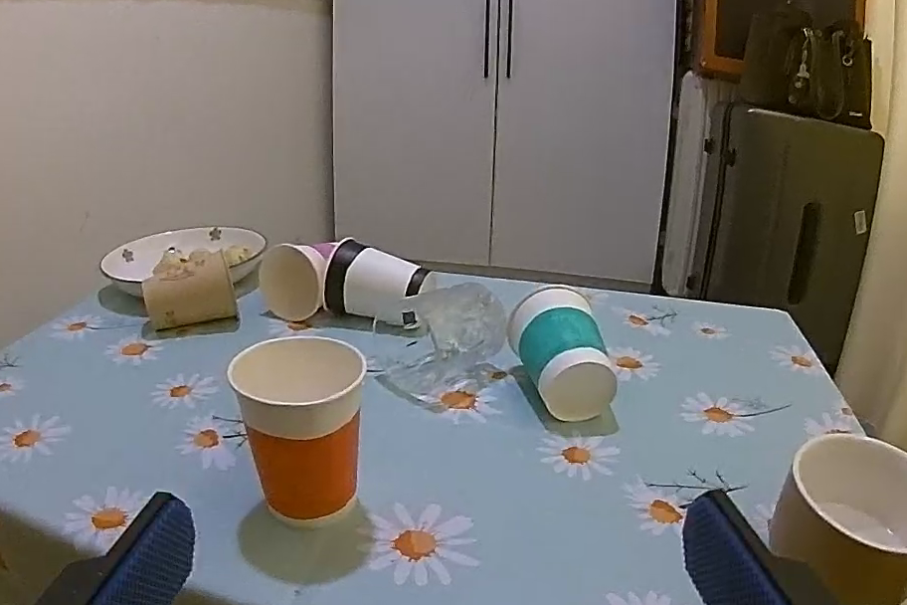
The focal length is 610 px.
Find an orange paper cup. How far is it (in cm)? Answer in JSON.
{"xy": [283, 427], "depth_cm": 28.9}
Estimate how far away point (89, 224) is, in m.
0.940
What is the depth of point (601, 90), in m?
1.588
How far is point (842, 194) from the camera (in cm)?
106.3
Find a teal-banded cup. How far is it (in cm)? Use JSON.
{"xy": [554, 337], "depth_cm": 43.5}
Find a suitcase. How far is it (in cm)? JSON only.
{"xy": [792, 184], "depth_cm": 108.9}
